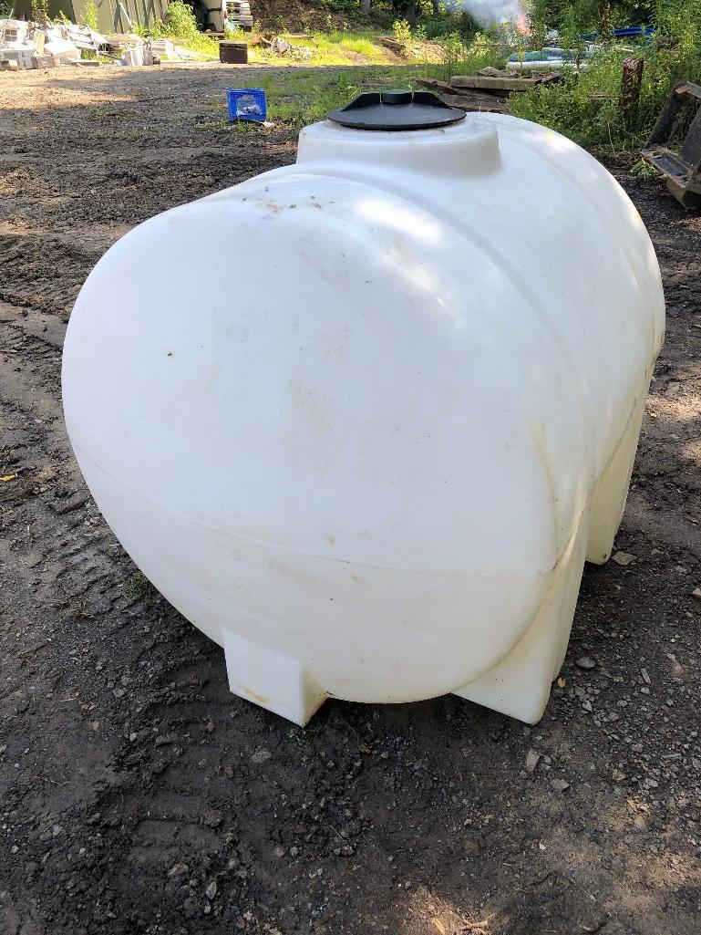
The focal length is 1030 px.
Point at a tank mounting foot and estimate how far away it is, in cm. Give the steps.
Position in the image: (271, 680)
Endpoints: (223, 647), (317, 710)
Apparent size = √((317 - 223)² + (710 - 647)²) = 113 px
Real size ≈ 31.1 cm
Depth = focal length × real size / apparent size = 1030 × 31.1 / 113 = 283.5 cm
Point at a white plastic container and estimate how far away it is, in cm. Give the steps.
Position in the image: (376, 409)
Endpoints: (203, 628), (577, 147)
Apparent size = √((577 - 203)² + (628 - 147)²) = 609 px
Real size ≈ 142.0 cm
Depth = focal length × real size / apparent size = 1030 × 142.0 / 609 = 240.2 cm
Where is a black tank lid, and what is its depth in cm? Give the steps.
Position in the image: (396, 111)
Endpoints: (326, 115), (463, 110)
Apparent size = √((463 - 326)² + (115 - 110)²) = 137 px
Real size ≈ 37.6 cm
Depth = focal length × real size / apparent size = 1030 × 37.6 / 137 = 282.7 cm
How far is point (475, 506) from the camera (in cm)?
226.6
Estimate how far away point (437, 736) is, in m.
3.027
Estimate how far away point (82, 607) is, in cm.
355.9
